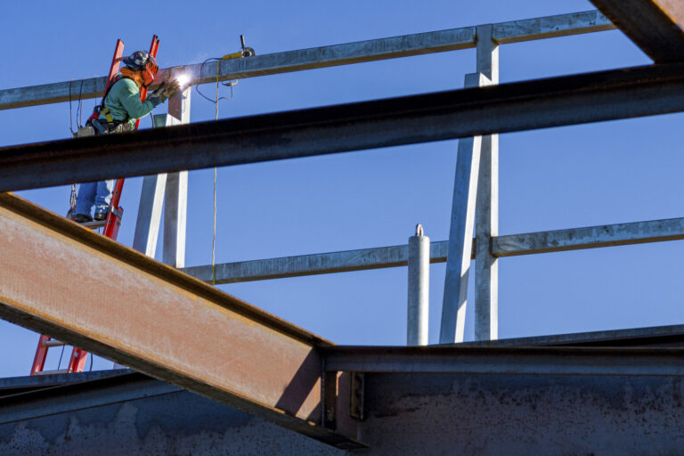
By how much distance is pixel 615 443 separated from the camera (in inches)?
384

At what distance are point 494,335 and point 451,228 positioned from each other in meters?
0.87

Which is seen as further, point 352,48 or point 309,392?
point 352,48

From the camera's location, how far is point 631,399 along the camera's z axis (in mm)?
9781

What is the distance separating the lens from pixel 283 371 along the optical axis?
395 inches

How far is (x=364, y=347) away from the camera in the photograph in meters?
10.4

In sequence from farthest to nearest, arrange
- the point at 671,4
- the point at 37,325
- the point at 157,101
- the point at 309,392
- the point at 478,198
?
the point at 157,101 → the point at 478,198 → the point at 309,392 → the point at 37,325 → the point at 671,4

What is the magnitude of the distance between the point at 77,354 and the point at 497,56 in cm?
551

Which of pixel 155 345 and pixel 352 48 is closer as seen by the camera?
pixel 155 345

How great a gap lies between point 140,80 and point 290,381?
11356 millimetres

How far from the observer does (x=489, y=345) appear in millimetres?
10453

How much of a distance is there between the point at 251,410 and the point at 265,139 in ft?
11.5

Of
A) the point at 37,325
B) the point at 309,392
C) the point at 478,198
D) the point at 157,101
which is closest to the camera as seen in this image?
the point at 37,325

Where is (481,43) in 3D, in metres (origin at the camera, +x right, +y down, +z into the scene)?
(1.08, -1.43, 17.11)

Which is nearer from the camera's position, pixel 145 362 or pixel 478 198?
pixel 145 362

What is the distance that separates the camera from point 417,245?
47.4 feet

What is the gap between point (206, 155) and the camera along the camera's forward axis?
6621 millimetres

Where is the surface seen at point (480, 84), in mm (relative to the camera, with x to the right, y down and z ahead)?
(1011, -1050, 16187)

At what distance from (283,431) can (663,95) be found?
5.32 meters

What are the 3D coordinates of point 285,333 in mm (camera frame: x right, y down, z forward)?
(-260, 486, 10203)

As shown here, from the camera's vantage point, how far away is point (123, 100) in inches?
828

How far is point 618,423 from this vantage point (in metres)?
9.79

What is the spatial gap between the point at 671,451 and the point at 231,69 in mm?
9913
